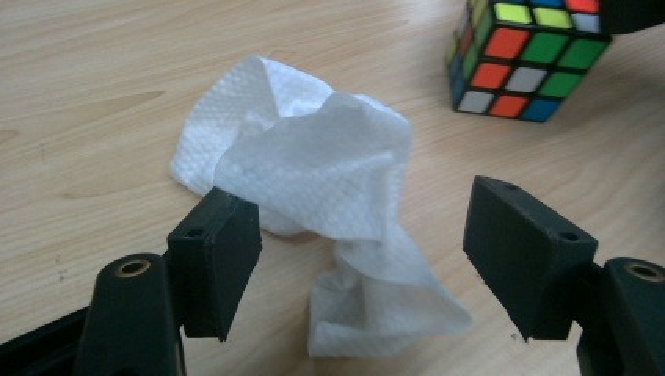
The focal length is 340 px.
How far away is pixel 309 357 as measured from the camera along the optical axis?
125mm

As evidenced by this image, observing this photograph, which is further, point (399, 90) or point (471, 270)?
point (399, 90)

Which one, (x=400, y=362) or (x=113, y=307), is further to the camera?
(x=400, y=362)

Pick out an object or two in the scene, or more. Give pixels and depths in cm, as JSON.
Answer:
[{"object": "crumpled white paper tissue", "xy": [314, 179], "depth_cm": 7.8}]

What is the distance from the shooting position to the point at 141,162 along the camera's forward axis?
167 millimetres

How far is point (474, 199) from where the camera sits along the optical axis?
98 mm

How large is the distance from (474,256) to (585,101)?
0.181 metres

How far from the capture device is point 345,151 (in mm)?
79

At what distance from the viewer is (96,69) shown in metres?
0.201

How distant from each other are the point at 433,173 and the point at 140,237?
0.141 m

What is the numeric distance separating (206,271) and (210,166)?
93 mm

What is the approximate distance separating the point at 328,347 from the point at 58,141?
0.166 m

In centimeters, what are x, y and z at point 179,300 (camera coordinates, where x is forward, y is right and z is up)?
(6.8, -3.0, -2.2)

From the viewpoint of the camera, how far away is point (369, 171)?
7.9cm

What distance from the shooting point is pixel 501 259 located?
8.6cm

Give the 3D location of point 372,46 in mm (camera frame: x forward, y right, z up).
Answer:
(229, 28, 96)

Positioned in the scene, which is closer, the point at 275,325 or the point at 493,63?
the point at 275,325

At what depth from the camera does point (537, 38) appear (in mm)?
158
